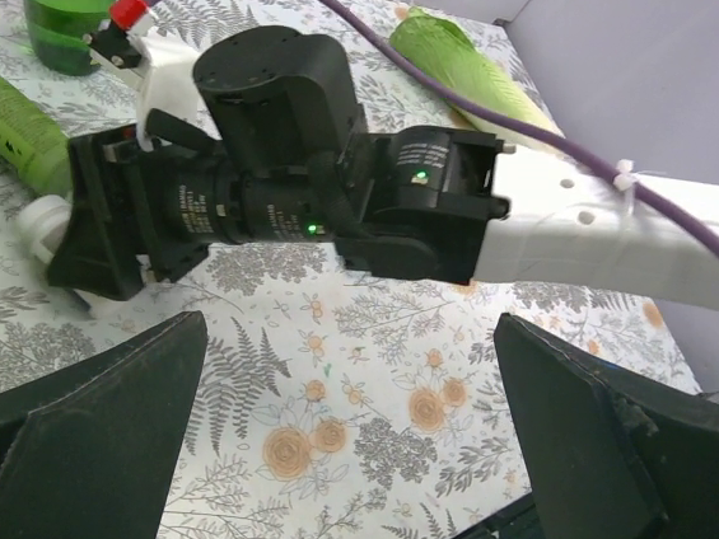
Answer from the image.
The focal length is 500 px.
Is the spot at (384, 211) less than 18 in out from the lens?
Yes
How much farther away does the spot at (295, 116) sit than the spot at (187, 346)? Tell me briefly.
The spot at (295, 116) is 3.6 in farther back.
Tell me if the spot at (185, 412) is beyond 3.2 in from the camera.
Yes
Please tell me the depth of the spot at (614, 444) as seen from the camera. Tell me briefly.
About 3.3 in.
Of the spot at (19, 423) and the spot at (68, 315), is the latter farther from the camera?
Yes
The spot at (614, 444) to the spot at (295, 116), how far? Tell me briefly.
Best guess: 7.4 in.
